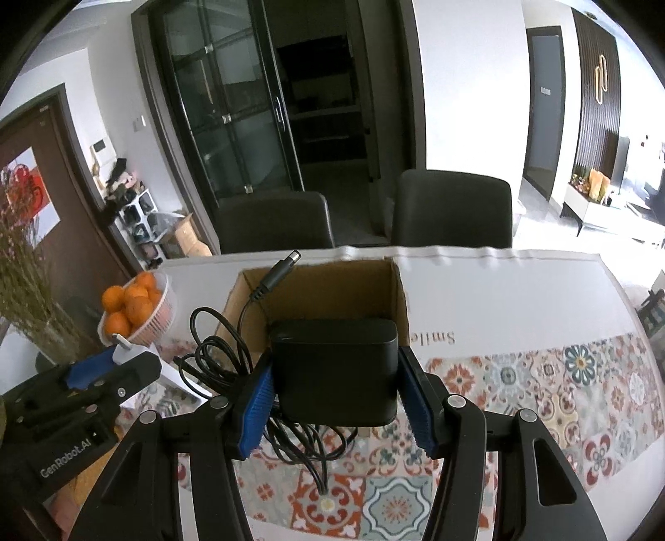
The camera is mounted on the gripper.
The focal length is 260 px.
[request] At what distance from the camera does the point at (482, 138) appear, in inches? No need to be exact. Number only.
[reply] 40
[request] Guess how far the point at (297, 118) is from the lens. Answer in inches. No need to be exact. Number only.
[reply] 104
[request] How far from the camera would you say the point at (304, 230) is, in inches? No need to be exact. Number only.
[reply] 26
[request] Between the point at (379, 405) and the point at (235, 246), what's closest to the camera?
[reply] point at (379, 405)
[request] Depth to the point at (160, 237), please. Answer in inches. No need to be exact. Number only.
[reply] 59
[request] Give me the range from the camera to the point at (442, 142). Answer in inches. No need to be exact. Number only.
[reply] 43
